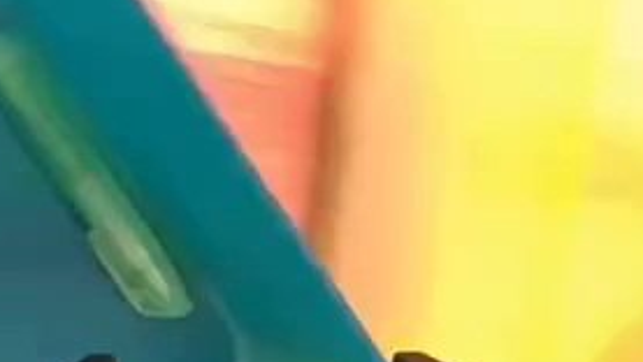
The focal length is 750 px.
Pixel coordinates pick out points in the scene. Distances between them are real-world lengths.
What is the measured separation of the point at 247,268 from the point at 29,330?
64 mm

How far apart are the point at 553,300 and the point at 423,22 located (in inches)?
4.51

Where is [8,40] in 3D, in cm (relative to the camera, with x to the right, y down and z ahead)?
(-7.9, -3.6, 18.3)

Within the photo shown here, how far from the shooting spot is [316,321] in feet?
0.58

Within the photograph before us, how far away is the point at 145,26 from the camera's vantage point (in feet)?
0.46

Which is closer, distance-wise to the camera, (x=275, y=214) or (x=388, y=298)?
(x=275, y=214)

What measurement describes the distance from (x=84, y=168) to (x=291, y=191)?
0.07m

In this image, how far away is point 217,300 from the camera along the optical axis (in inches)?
8.48

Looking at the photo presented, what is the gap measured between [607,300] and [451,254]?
0.06 meters

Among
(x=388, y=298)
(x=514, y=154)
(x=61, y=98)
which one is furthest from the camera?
(x=514, y=154)

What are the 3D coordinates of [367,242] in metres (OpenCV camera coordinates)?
(0.013, 0.019, 0.230)

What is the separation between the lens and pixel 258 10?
22.5 cm

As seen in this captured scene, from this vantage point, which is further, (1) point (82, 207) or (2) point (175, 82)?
(1) point (82, 207)

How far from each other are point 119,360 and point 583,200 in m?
0.18

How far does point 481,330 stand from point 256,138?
0.366ft

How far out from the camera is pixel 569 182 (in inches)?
11.51

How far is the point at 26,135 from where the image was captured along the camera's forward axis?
0.617 feet

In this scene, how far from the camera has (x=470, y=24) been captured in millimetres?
265

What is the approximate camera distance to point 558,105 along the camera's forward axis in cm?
28.7

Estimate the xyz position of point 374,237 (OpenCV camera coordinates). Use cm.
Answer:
(1.5, 1.8, 23.3)

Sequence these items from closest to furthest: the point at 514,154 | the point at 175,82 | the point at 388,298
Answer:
the point at 175,82 < the point at 388,298 < the point at 514,154

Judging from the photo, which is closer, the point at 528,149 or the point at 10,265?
the point at 10,265

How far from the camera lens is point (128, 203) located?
19.7cm
